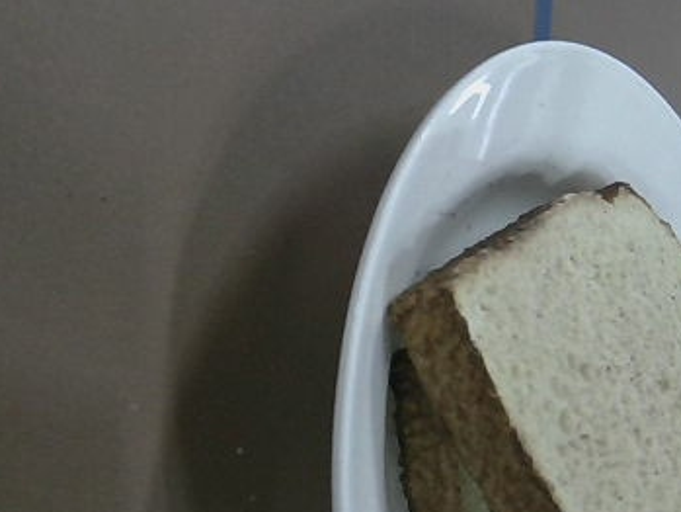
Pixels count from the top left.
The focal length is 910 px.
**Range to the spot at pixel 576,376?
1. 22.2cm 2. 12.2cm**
1

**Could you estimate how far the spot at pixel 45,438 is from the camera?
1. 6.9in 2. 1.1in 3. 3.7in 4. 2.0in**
1

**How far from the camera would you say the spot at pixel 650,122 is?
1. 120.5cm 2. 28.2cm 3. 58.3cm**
2

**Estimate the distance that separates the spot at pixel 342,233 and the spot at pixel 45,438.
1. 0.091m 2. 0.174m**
1

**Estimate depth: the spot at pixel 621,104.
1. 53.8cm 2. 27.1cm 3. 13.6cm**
2

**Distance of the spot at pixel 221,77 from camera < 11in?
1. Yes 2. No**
1

